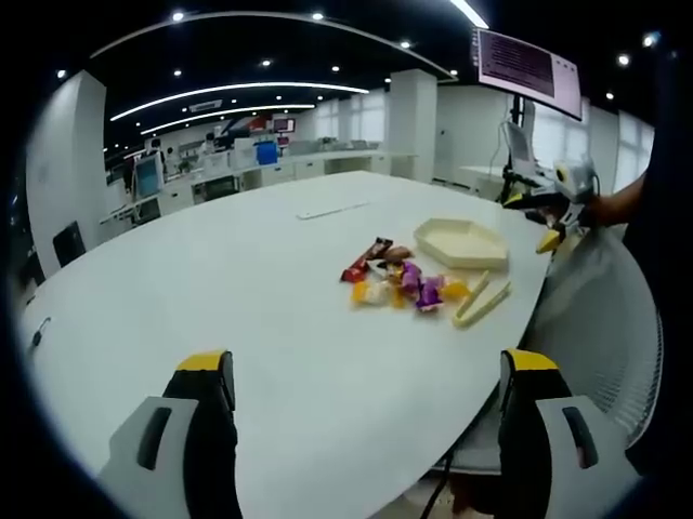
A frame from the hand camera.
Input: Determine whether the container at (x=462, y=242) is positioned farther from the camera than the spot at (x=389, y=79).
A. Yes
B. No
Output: B
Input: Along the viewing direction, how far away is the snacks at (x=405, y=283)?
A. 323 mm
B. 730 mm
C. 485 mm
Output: A
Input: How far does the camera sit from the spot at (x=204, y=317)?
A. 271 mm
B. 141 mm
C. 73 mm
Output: A
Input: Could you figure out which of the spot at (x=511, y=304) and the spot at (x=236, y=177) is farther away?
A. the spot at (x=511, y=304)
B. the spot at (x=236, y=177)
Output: B
